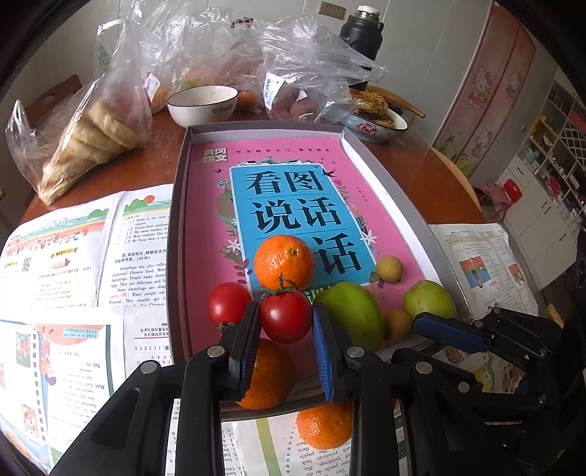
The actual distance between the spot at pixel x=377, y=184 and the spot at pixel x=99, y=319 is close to 32.7 centimetres.
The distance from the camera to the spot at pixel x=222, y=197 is 21.4 centimetres.
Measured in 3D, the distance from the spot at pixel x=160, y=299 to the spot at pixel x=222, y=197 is 11.4 centimetres.
